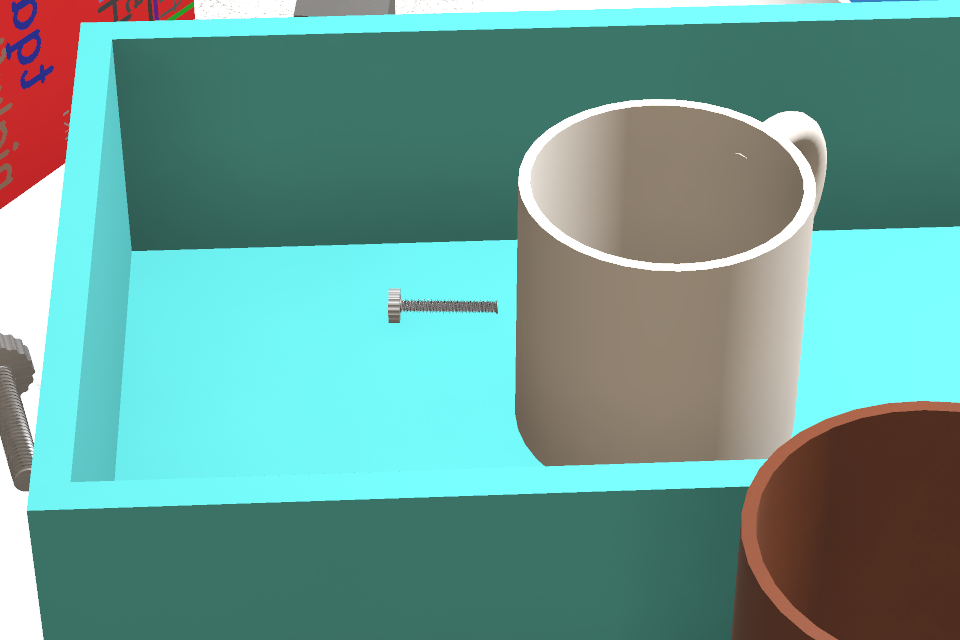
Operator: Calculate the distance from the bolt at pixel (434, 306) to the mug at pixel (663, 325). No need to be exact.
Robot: 11 cm
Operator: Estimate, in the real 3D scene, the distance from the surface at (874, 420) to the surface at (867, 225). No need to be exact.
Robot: 24 cm
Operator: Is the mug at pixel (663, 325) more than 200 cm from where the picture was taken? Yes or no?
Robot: no
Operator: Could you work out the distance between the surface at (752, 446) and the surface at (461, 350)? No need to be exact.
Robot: 9 cm
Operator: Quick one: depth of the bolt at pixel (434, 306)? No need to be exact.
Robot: 77 cm
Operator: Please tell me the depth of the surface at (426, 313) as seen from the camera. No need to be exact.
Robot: 78 cm
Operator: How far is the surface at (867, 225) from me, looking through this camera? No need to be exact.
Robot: 81 cm
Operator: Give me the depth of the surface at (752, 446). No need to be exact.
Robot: 72 cm
